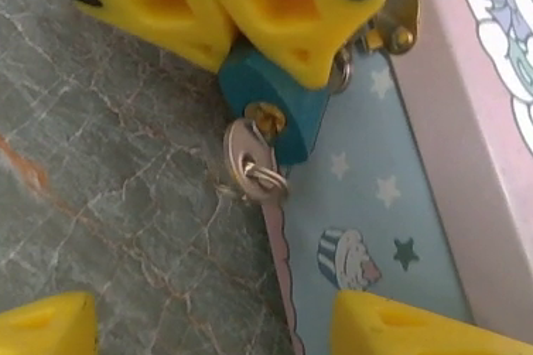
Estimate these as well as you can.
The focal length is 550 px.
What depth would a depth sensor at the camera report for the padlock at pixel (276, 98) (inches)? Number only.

3.9

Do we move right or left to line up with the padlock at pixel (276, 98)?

right

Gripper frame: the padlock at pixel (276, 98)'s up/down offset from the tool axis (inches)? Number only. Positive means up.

+1.2

